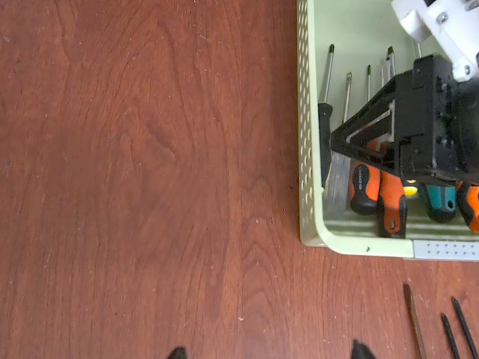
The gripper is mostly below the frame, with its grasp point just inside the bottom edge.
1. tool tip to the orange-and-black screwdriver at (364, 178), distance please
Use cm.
21.6
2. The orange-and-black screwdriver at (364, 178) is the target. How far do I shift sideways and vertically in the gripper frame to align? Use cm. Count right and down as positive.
(7.9, 5.5)
